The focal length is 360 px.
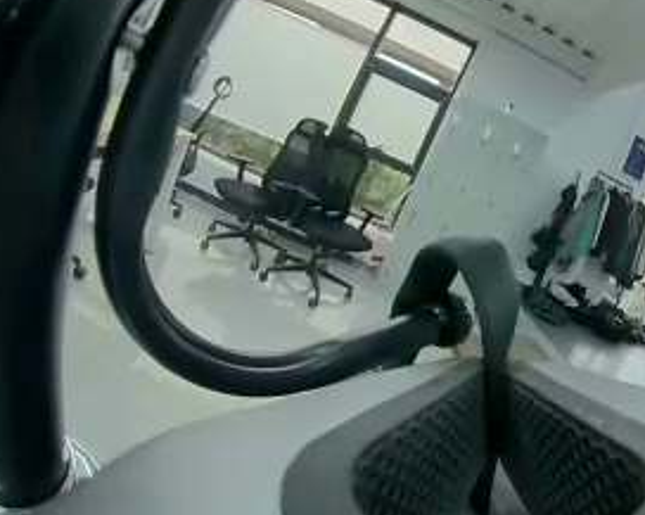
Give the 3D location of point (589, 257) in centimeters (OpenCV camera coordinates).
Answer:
(240.7, 9.3, 268.8)

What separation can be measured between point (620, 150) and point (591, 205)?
880 mm

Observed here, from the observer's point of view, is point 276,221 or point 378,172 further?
point 378,172

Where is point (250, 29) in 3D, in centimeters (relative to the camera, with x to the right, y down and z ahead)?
(-90.5, -224.4, 343.5)

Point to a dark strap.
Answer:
(492,392)

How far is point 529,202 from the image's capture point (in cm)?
297.6

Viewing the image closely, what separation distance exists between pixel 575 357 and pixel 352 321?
166.1cm

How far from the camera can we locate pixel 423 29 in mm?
3061

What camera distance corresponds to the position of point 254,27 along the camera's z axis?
341.6cm

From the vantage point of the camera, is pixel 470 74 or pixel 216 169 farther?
pixel 216 169

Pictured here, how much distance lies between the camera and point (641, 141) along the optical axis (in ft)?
8.33

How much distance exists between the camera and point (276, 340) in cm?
203.6

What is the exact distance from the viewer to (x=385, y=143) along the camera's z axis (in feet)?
11.37

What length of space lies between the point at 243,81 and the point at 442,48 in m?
2.07

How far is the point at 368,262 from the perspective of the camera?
11.083 ft

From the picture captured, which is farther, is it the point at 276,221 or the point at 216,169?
the point at 216,169

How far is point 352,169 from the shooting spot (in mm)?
2745

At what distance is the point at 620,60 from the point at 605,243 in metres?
1.77
